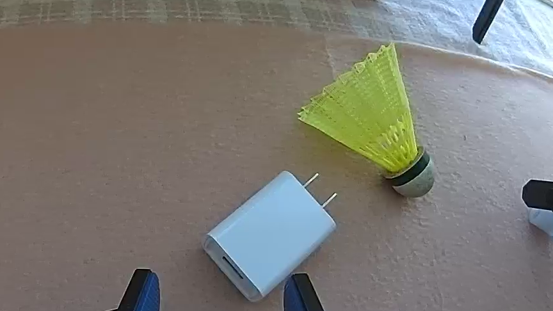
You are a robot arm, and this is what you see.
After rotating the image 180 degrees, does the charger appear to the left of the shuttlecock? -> no
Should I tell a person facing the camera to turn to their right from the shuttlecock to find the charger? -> yes
